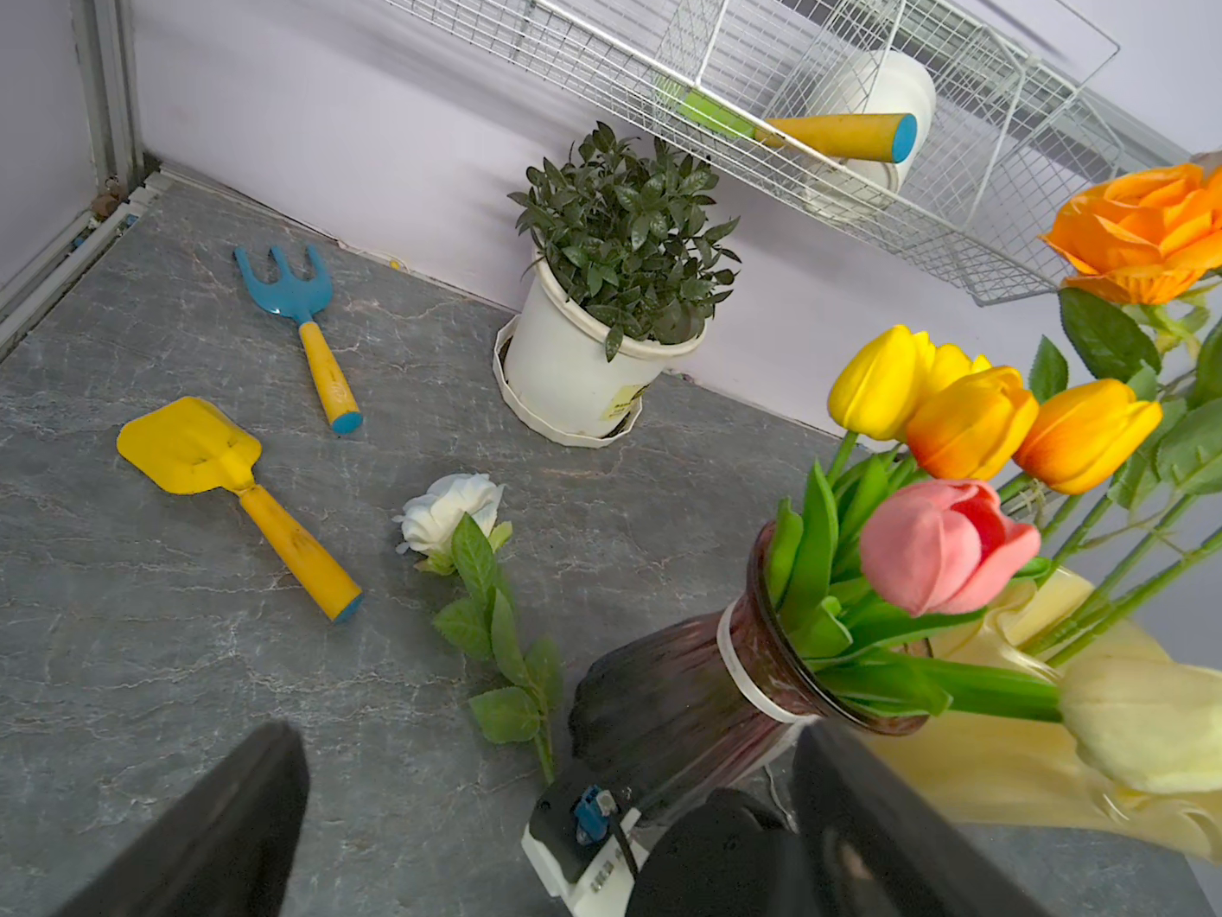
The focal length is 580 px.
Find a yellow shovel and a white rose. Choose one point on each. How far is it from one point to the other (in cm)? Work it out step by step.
Yellow shovel: pixel (183, 445), depth: about 39.5 cm
White rose: pixel (460, 496), depth: about 41.0 cm
Difference across the image: about 18.9 cm
Depth difference = 41.0 - 39.5 = 1.5 cm
Total distance = sqrt(difference across the image^2 + depth difference^2) = sqrt(18.9^2 + 1.5^2) = 19.0 cm
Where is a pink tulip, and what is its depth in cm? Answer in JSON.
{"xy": [944, 550], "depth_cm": 16.5}
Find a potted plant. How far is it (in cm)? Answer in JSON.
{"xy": [627, 290], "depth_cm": 46.0}
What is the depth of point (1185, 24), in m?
0.459
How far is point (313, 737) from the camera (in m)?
0.346
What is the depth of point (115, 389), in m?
0.423
